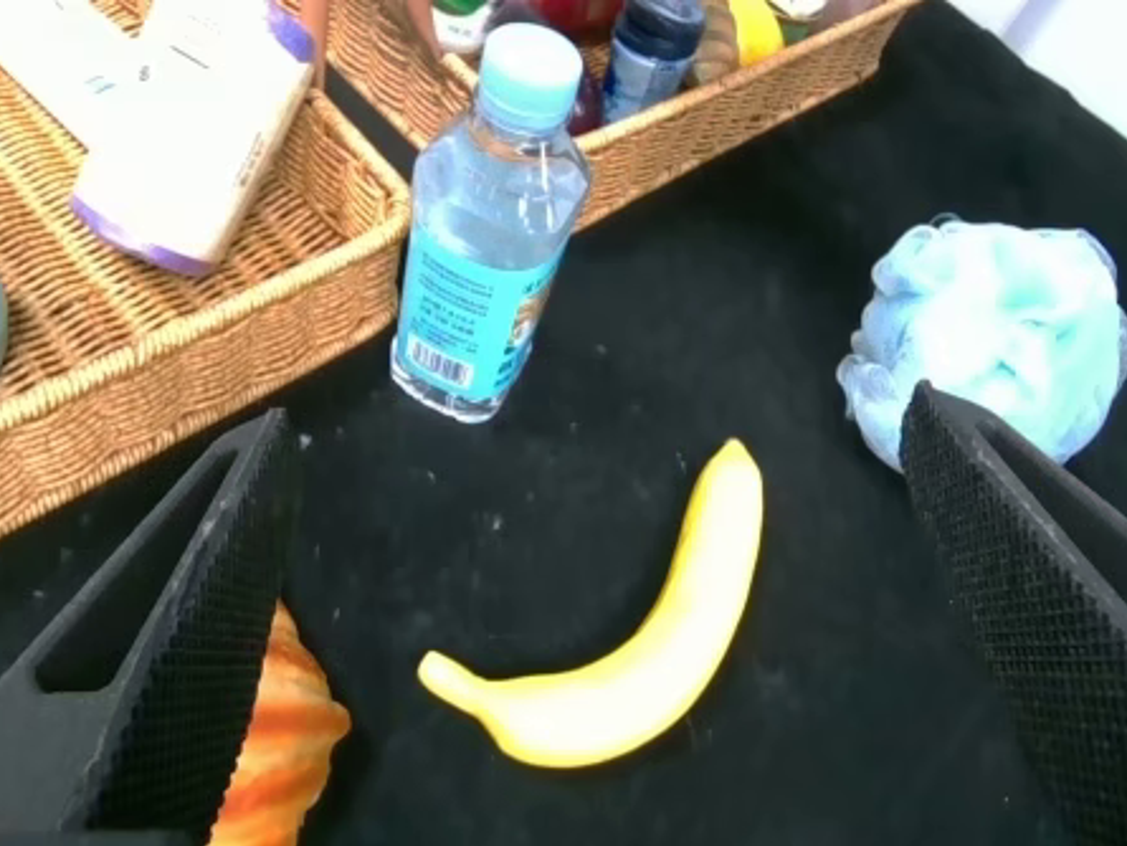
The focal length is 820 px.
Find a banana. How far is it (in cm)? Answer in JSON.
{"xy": [576, 718], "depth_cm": 29.7}
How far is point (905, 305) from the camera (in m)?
0.385
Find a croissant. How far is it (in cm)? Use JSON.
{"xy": [300, 725], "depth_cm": 26.4}
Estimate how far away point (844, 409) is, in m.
0.440
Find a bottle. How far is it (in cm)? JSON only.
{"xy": [502, 168], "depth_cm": 28.1}
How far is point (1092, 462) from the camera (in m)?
0.462
